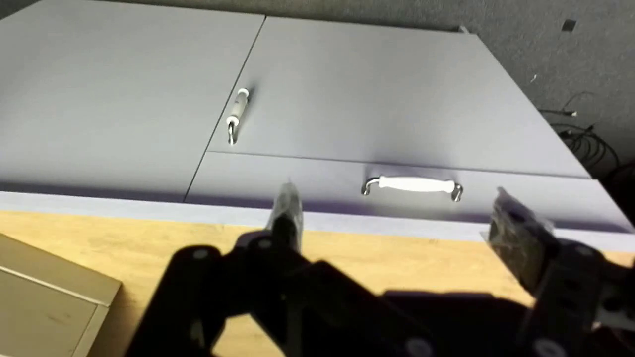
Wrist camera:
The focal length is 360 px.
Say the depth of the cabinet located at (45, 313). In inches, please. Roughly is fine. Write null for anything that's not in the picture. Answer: about 16 inches
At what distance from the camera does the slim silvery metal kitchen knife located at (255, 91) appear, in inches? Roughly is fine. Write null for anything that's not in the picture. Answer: null
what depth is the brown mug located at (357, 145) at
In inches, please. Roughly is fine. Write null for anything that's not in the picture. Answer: null
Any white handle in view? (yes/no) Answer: yes
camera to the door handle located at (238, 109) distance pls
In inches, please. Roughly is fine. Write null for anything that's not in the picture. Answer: about 22 inches
